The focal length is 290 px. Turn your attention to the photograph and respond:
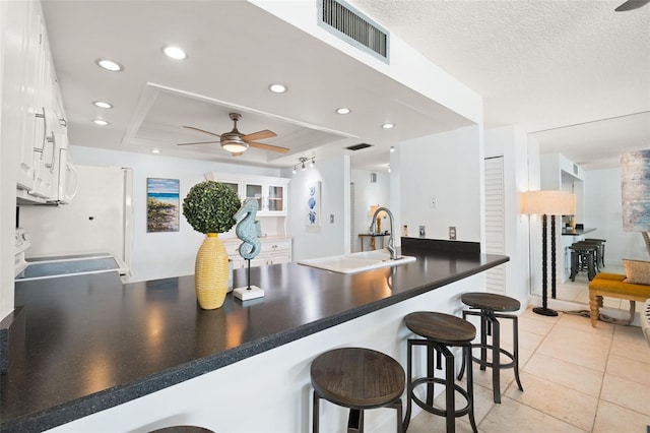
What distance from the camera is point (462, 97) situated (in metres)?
2.43

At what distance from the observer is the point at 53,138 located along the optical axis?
145 centimetres

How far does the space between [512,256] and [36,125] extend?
424cm

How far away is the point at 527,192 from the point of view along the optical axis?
3537 millimetres

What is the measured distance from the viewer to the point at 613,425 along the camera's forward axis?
179cm

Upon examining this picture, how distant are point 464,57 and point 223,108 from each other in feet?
7.02

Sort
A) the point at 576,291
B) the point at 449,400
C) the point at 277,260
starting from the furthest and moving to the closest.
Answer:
the point at 277,260
the point at 576,291
the point at 449,400

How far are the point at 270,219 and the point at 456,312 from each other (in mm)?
4112

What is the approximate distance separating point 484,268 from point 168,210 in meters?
4.37

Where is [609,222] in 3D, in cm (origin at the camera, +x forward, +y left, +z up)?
(326, -319, -6)

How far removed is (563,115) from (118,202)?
15.6 ft

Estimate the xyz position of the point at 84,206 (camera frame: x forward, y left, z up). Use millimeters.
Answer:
(2785, 2295, 92)

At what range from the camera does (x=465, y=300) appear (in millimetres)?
2141

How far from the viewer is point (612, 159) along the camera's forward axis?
140 inches

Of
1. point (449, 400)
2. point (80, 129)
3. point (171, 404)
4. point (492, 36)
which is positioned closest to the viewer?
point (171, 404)

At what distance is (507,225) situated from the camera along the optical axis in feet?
11.7

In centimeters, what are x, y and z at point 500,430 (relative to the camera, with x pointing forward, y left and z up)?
(177, -106, -130)

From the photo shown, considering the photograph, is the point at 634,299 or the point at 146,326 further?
the point at 634,299

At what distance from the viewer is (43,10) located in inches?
47.3

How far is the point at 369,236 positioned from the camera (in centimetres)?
660

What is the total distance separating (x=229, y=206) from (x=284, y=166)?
175 inches

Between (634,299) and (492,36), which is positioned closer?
(492,36)

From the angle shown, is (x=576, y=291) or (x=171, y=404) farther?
(x=576, y=291)
